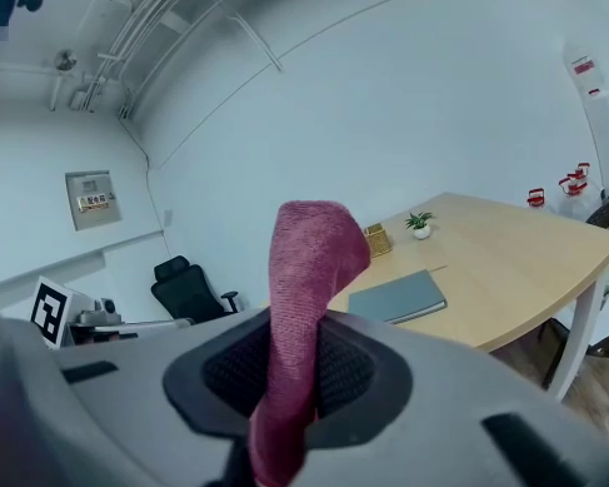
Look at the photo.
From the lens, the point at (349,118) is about 107.6 centimeters away.
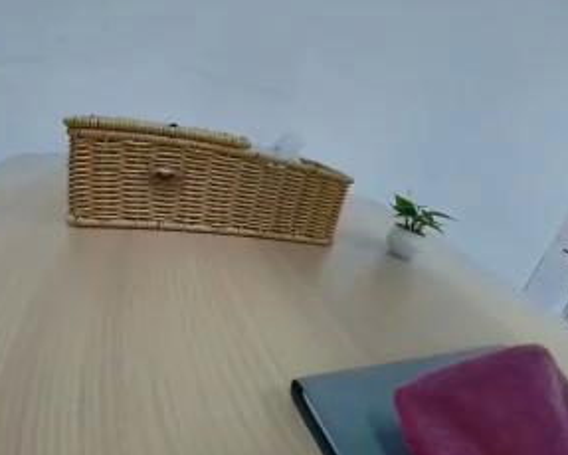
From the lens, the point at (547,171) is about 135.6 centimeters away.
